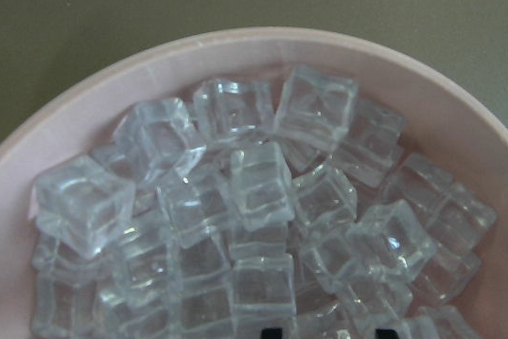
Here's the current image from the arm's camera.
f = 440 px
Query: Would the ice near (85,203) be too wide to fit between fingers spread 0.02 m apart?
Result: Yes
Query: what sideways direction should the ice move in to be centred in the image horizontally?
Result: Right
